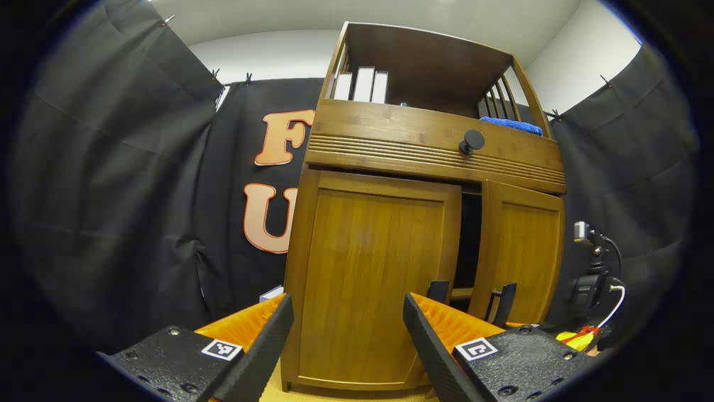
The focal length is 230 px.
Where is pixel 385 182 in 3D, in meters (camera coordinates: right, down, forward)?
(0.047, -0.033, 0.363)

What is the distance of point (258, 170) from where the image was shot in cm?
89.3

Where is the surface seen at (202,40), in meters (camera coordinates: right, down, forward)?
(-1.973, -2.268, 1.646)

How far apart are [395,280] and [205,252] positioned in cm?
87.9

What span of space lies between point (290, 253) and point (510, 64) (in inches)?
35.97

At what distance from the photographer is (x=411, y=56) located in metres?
0.62

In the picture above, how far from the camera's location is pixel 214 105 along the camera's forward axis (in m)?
0.93

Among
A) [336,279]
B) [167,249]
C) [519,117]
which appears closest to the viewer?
[336,279]

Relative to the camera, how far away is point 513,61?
0.49 meters

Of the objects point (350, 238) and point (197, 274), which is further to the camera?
point (197, 274)

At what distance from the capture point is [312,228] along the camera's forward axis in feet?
1.13

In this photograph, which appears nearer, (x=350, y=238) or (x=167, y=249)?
(x=350, y=238)

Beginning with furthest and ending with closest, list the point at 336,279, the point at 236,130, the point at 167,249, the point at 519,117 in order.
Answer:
1. the point at 236,130
2. the point at 167,249
3. the point at 519,117
4. the point at 336,279

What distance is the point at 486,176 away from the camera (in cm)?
35.8

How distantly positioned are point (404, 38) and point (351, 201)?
648 millimetres

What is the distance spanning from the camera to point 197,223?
814 millimetres

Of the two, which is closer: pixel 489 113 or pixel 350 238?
pixel 350 238

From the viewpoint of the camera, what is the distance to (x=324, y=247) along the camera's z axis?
343 mm

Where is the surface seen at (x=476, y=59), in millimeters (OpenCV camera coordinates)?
(423, -545, 558)

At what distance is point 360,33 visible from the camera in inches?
21.65

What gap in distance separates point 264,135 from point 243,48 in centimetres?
163.7

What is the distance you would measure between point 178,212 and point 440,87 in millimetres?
1218

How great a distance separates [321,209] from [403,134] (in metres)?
0.20
